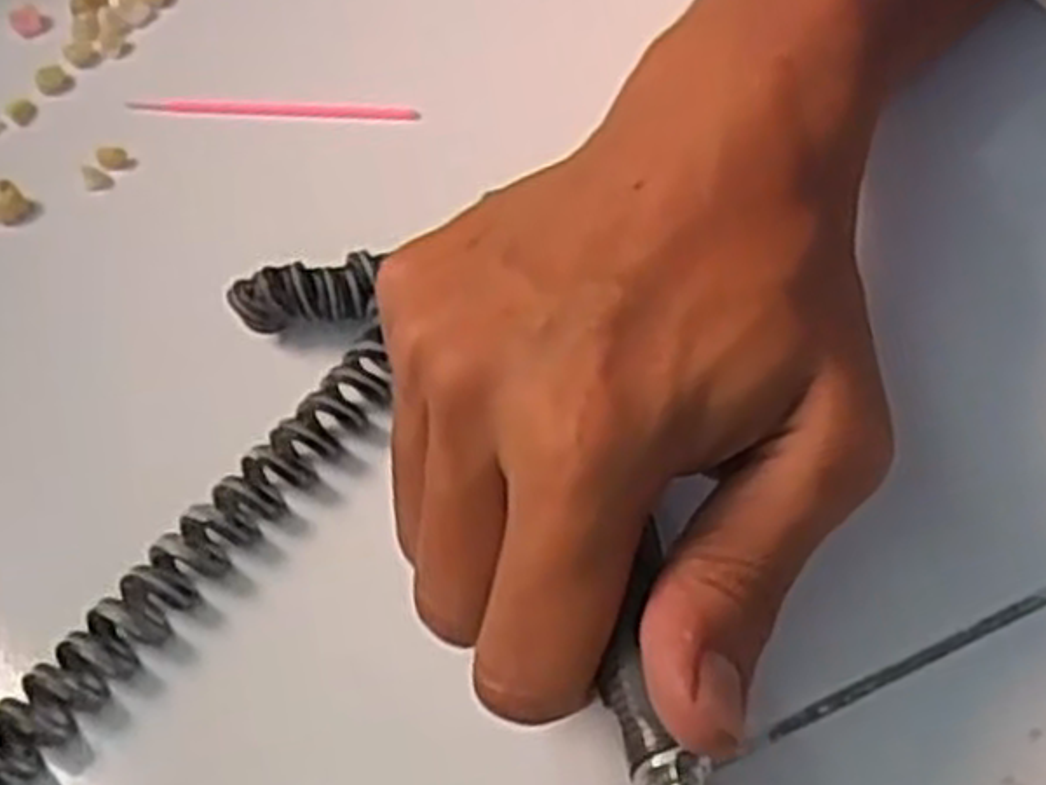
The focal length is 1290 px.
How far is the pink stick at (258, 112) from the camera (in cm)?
41.5
